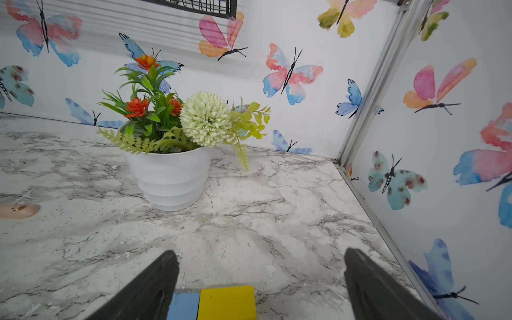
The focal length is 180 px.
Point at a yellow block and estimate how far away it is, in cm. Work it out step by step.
Position in the image: (224, 303)
Edges: (199, 303), (255, 303)
Apparent size = 255 - 199 = 56 px
Physical size ~ 6.0 cm
Depth = focal length * physical size / apparent size = 180 * 6.0 / 56 = 19.3 cm
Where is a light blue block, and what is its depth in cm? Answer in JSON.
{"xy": [184, 307], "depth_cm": 18.5}
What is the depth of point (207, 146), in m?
0.23
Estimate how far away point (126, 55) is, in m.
0.42
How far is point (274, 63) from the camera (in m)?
0.44
